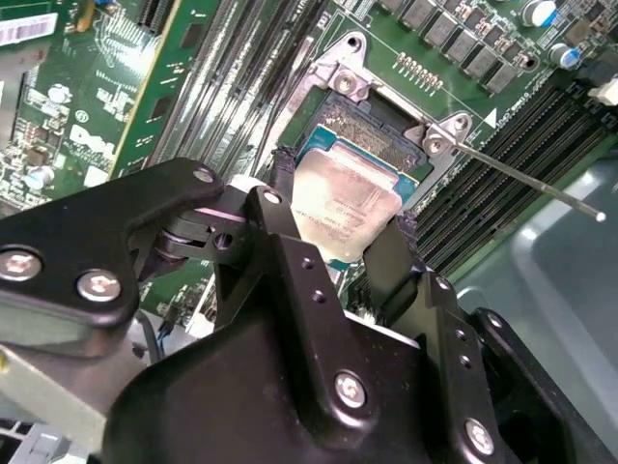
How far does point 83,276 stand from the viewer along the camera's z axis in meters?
0.061

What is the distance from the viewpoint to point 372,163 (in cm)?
14.2

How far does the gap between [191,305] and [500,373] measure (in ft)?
0.582

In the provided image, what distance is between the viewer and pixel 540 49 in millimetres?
144

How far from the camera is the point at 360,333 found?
8.5 cm

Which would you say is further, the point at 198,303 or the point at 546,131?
the point at 198,303

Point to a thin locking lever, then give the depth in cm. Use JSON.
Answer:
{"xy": [528, 181], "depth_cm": 12.2}

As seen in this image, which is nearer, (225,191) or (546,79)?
(225,191)

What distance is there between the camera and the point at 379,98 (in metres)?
0.156

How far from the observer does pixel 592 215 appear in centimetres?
9.8

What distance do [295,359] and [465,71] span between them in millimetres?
133

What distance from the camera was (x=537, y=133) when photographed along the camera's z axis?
0.518 feet

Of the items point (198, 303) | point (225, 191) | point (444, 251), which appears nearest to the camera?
point (225, 191)

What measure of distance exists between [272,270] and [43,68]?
144 millimetres

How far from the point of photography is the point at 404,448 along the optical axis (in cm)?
6.5

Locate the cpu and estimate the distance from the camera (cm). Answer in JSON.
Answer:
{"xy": [350, 193], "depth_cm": 14.3}

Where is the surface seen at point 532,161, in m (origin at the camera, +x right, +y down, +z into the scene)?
(0.098, -0.030, 0.166)

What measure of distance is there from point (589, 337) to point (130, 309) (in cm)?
15.7

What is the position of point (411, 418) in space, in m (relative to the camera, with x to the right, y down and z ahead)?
(0.020, 0.035, 0.072)
